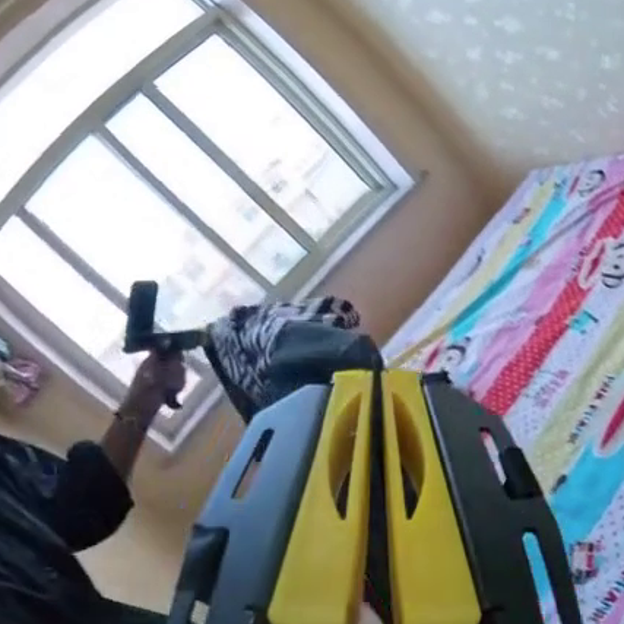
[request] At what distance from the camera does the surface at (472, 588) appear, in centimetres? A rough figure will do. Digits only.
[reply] 5
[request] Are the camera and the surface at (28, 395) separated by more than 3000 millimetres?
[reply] Nope.
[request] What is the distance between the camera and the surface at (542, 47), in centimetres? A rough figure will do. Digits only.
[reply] 107
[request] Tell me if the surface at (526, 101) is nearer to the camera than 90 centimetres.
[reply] Nope.
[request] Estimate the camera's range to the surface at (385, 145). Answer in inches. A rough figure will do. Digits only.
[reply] 69
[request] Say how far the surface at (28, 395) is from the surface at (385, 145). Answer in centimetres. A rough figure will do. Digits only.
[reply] 186
